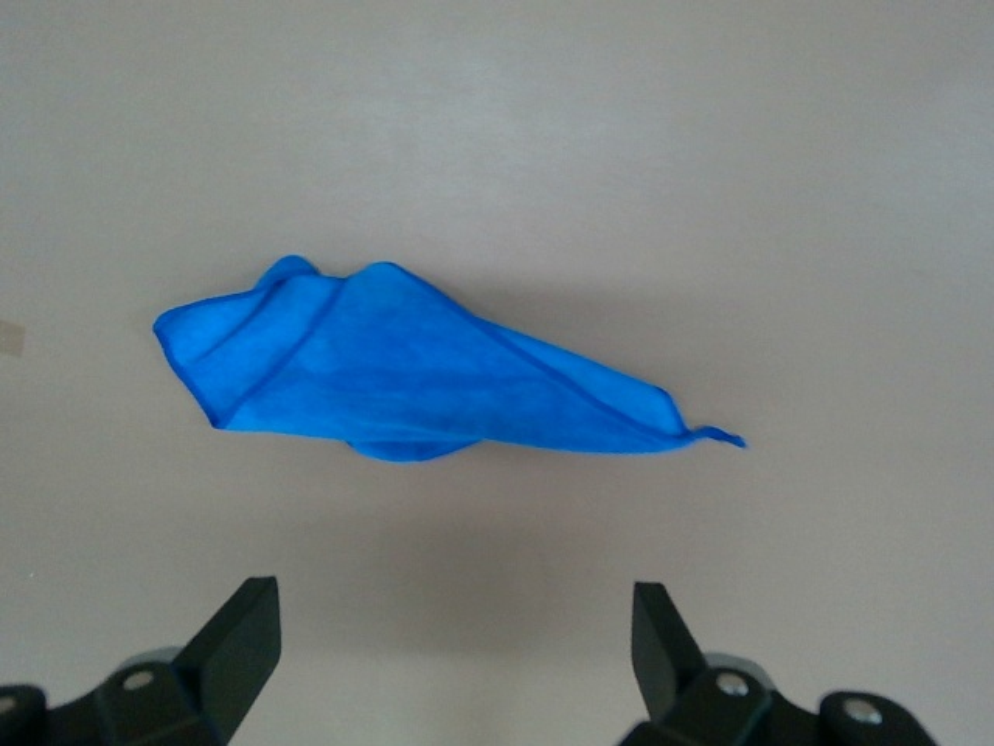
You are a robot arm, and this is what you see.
How should the jaws travel relative to themselves to get to the crumpled blue towel seen at (412, 381)? Measure in mm. Answer in a sentence.

Travel 50 millimetres to the left, 24 millimetres up and 272 millimetres forward.

